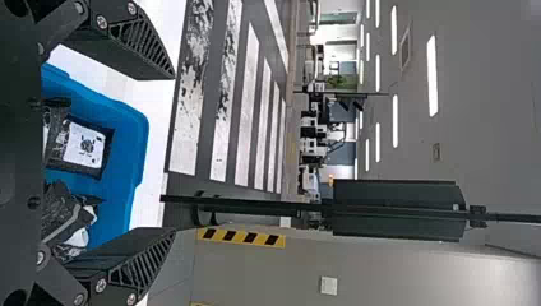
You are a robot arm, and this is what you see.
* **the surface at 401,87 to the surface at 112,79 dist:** 677 centimeters
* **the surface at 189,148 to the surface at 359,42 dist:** 917 centimeters
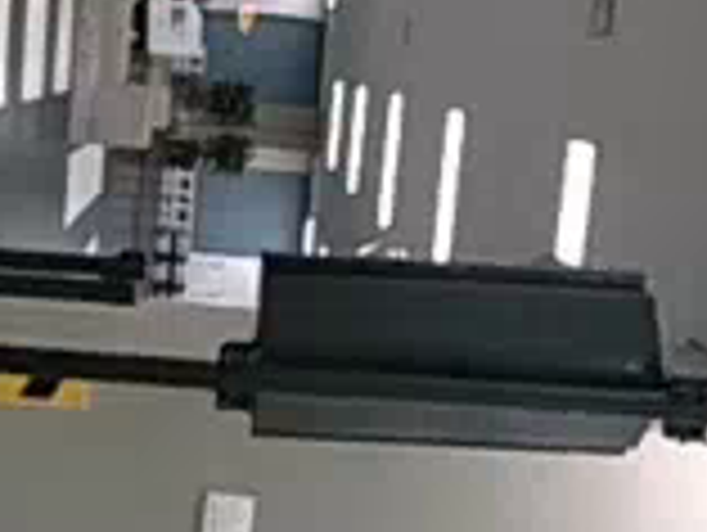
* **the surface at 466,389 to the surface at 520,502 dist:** 98 centimeters
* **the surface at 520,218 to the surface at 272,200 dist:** 662 centimeters
